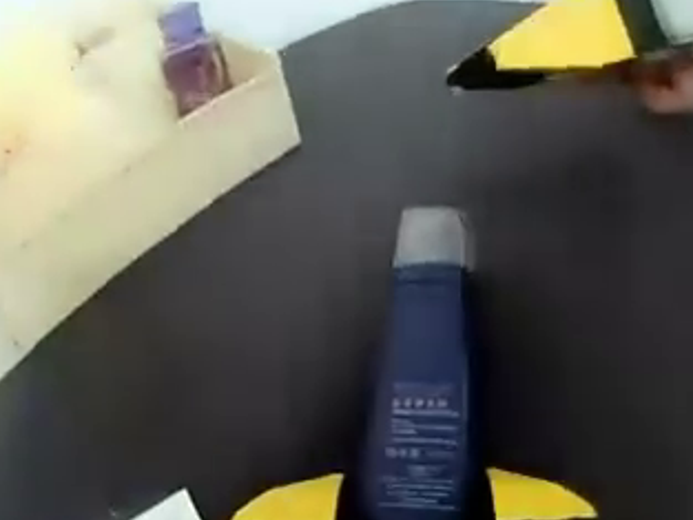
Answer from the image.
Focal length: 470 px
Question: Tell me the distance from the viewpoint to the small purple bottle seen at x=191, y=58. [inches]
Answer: The camera is 9.8 inches from the small purple bottle seen at x=191, y=58.

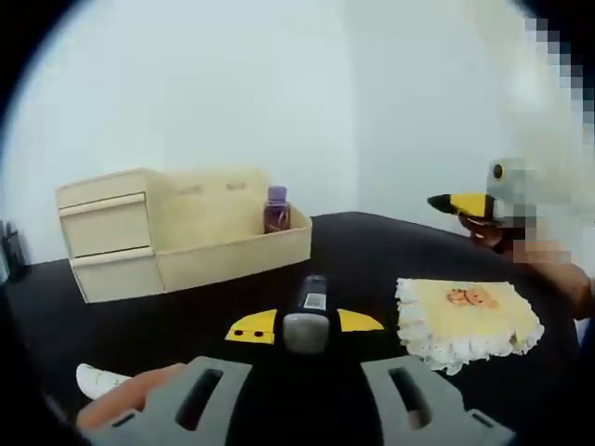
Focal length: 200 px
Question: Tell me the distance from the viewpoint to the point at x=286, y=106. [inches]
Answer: The camera is 17.9 inches from the point at x=286, y=106.

